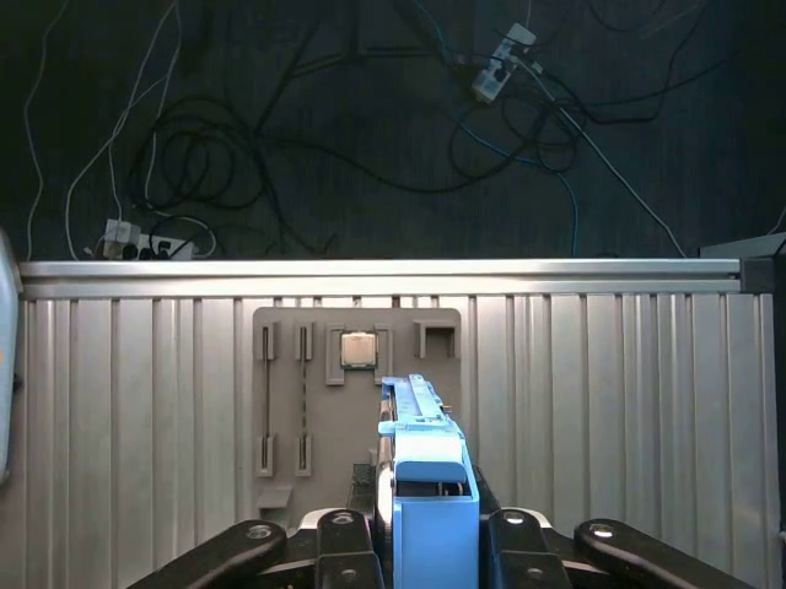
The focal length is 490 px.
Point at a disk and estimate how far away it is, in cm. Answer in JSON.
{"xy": [432, 508], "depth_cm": 11.6}
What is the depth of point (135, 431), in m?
0.475
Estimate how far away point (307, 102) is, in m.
1.291
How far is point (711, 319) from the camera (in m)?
0.518
